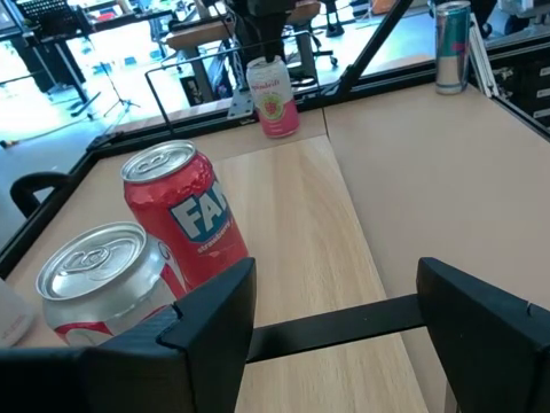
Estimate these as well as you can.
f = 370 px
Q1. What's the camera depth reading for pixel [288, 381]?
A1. 24.9 centimetres

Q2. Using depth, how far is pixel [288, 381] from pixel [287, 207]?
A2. 19.1 centimetres

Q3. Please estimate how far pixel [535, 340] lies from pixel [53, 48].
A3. 469.8 centimetres

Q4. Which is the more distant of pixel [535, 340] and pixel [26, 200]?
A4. pixel [26, 200]

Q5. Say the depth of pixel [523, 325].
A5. 6.2 centimetres

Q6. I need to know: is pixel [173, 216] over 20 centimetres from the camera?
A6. yes

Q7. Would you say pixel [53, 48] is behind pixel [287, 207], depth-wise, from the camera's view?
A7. yes

